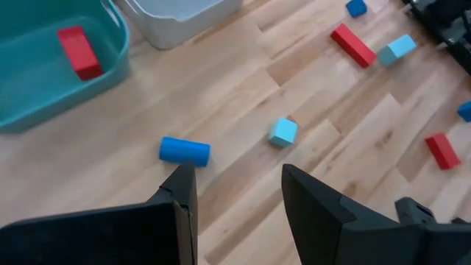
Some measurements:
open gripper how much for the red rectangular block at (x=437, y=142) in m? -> Approx. 0.032 m
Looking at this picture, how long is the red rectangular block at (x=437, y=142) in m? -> Approx. 0.061 m
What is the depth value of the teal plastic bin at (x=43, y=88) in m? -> Approx. 0.301 m
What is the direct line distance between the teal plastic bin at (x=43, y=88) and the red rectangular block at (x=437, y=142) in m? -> Approx. 0.612 m
